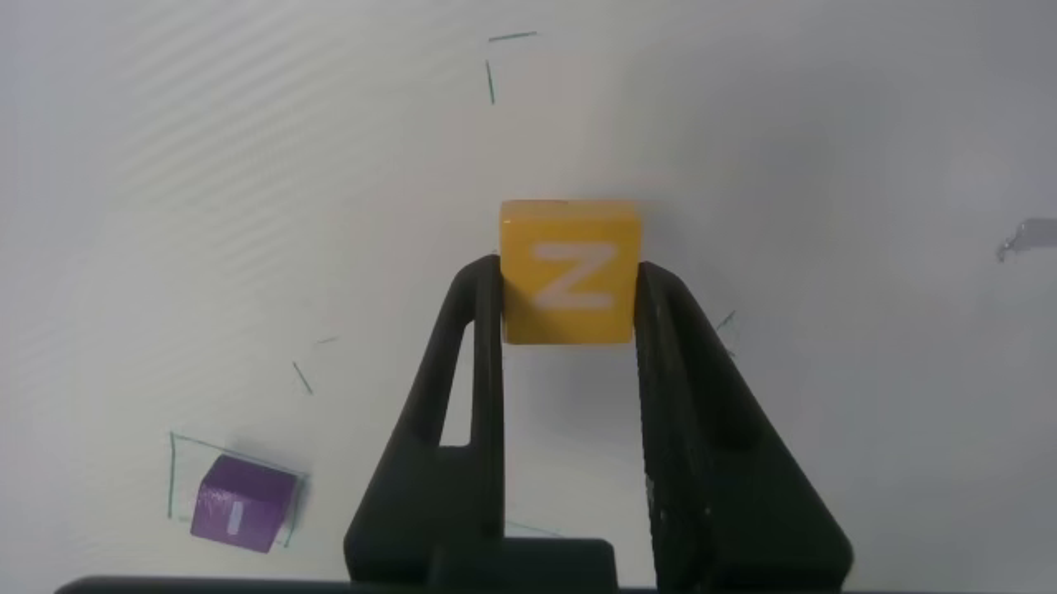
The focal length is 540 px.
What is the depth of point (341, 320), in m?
0.179
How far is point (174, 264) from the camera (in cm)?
16.9
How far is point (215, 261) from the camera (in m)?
0.169
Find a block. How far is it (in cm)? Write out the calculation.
Position in the image: (570, 240)
Endpoints: (570, 202), (570, 344)
Apparent span = 344 - 202 = 142 px
Actual span: about 3.3 cm
Distance = focal length * actual span / apparent span = 540 * 3.3 / 142 = 12.5 cm
